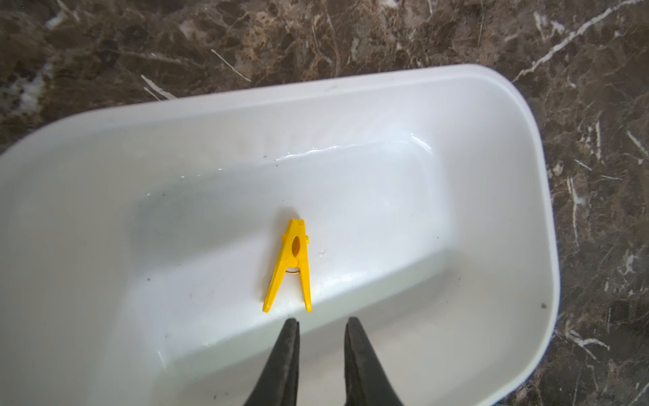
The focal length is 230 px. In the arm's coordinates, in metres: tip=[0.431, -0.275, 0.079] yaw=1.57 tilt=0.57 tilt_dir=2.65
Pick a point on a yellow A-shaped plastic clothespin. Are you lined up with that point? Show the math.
Yellow A-shaped plastic clothespin: pixel (291, 257)
Where the gripper would land: (295, 286)
Offset right in the image ≈ -0.004 m
Offset up in the image ≈ 0.020 m
Image right, in the arm's axes = (cos(yaw), sin(yaw)) = (cos(1.57), sin(1.57)) = (0.001, 1.000)
Image up, in the arm's axes = (-sin(yaw), cos(yaw)) = (-1.000, 0.001)
Move = offset right × image right + offset up × image up = -0.004 × (0.001, 1.000) + 0.020 × (-1.000, 0.001) = (-0.020, -0.004) m
Target = tip + move = (0.431, -0.275) + (-0.020, -0.004) = (0.411, -0.279) m
Distance to move = √((-0.020)² + (-0.004)²) = 0.02040 m
Lined up (within 0.02 m)? 0.02040 ≥ 0.02, so no
